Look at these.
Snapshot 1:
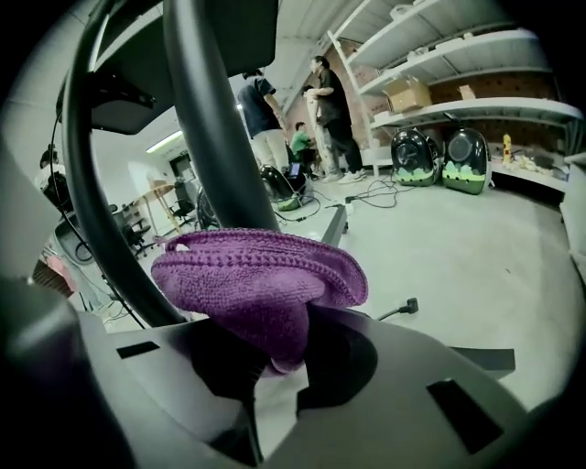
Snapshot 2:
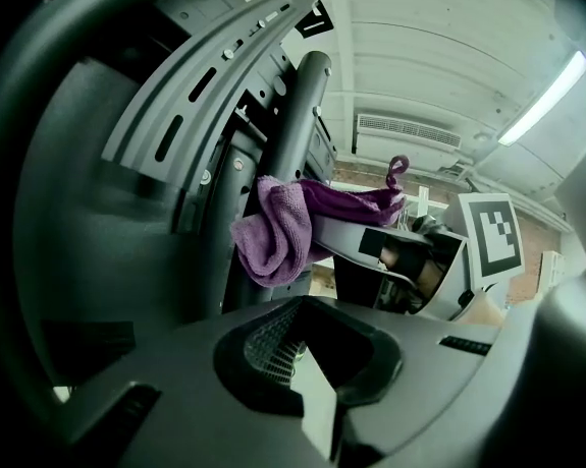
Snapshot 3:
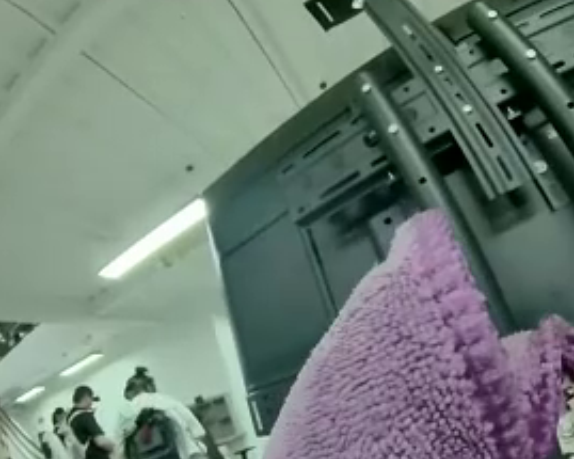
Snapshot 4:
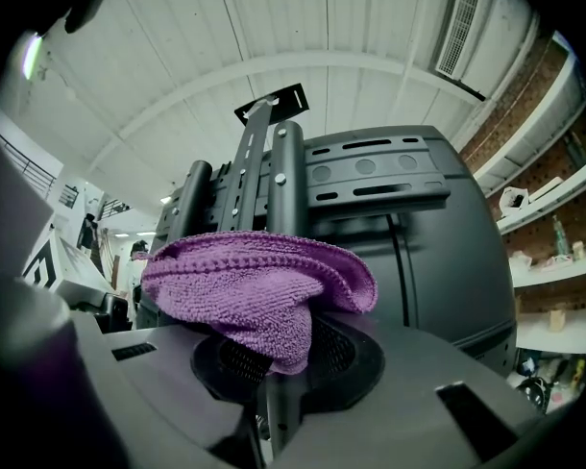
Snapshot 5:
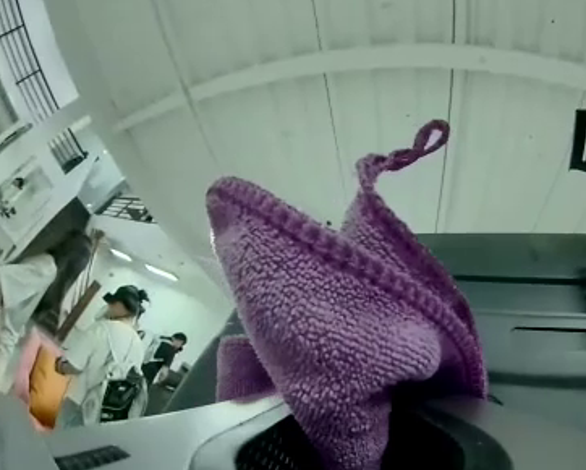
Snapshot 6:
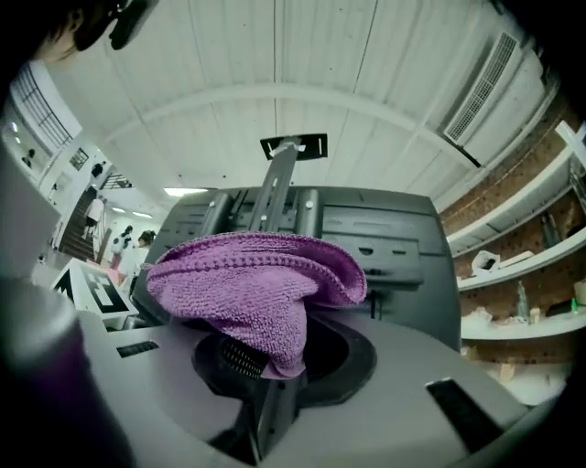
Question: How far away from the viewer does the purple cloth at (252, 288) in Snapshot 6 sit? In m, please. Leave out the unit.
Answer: 0.06

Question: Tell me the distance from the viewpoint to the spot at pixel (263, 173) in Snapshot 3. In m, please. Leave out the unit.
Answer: 0.80

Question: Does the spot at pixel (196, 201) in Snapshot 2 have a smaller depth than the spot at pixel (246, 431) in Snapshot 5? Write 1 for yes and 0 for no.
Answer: 0

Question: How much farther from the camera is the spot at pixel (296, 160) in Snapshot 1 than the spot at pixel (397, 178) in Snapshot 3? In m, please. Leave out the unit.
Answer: 1.79

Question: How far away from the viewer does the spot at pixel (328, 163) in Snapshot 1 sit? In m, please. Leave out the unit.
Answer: 1.89

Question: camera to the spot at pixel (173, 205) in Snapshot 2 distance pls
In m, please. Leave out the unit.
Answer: 0.14

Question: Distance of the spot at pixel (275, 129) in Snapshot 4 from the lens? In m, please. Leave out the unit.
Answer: 0.20

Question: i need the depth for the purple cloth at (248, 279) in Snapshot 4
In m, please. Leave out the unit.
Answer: 0.06

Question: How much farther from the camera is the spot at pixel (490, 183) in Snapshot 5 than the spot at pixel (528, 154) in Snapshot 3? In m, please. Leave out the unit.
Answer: 0.83

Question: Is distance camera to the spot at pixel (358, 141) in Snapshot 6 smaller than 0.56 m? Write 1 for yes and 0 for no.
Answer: 0

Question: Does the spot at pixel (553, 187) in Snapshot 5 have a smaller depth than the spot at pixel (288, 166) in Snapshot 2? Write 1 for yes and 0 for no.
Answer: 0

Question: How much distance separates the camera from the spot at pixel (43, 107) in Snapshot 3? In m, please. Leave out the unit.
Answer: 1.66

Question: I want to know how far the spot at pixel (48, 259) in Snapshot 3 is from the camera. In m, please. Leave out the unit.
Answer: 2.71

